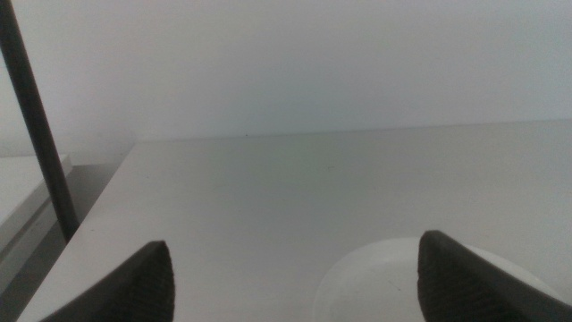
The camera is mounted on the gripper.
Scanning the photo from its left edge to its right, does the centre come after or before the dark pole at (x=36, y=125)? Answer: after
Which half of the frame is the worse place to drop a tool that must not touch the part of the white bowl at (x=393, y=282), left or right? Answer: right
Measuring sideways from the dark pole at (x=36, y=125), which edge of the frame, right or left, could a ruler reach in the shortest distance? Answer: left
